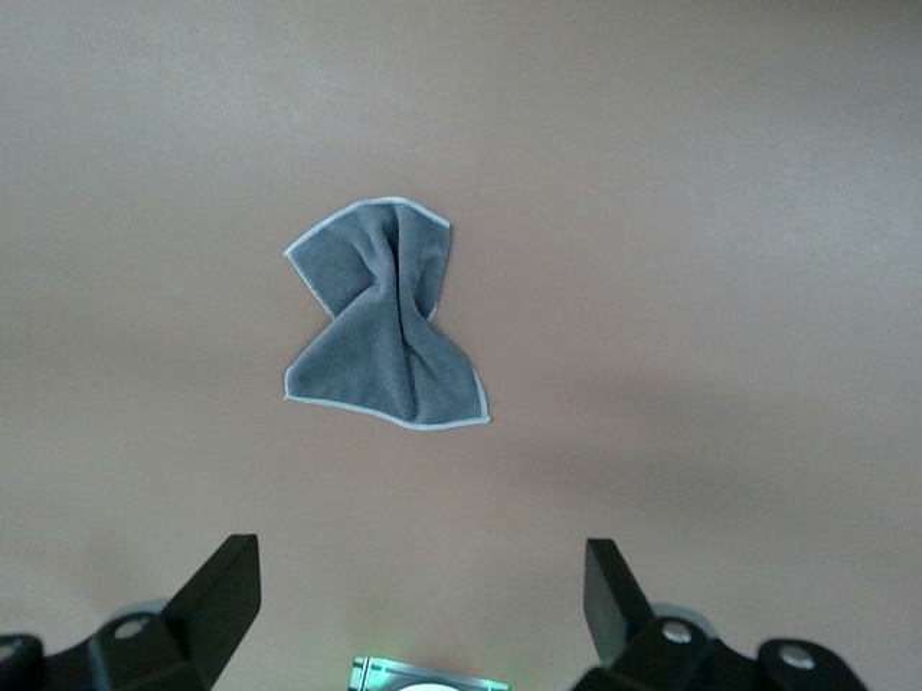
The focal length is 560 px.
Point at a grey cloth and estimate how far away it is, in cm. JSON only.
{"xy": [372, 262], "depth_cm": 55.1}
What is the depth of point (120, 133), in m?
0.539
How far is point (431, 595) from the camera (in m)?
0.654
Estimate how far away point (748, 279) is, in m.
0.562
